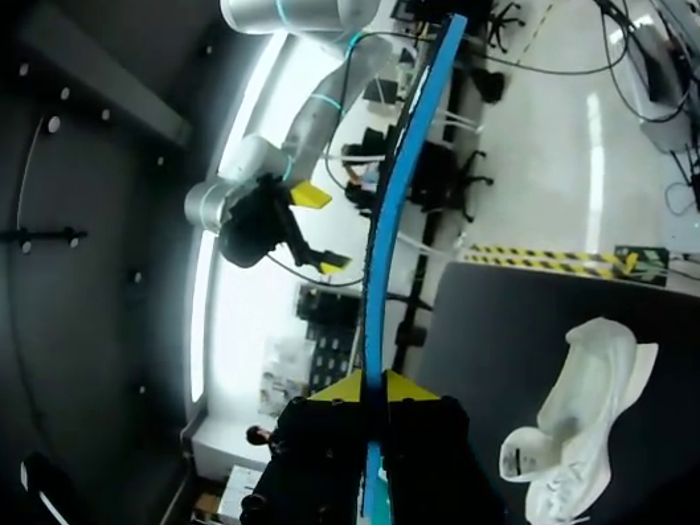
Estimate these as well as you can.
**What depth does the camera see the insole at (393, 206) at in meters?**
approximately 0.079 meters

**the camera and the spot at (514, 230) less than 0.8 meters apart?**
no

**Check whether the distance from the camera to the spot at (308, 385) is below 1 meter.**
no

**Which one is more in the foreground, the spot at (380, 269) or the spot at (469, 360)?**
the spot at (380, 269)

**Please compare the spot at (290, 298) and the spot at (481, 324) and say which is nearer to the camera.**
the spot at (481, 324)

